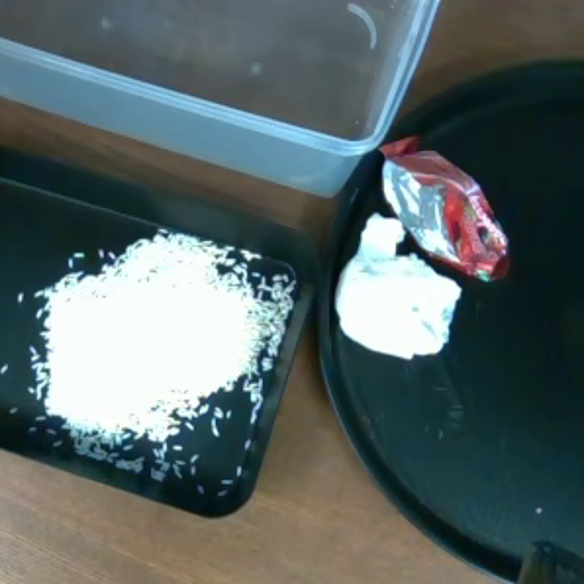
Is the statement that the white napkin at column 396, row 300 outsizes the shallow black tray at column 8, row 208 in real life untrue?
[A] yes
[B] no
-> [A] yes
If a claw at its widest opening fit the red wrapper at column 436, row 196 with no room to spare, could it pick up the shallow black tray at column 8, row 208?
[A] yes
[B] no
-> [B] no
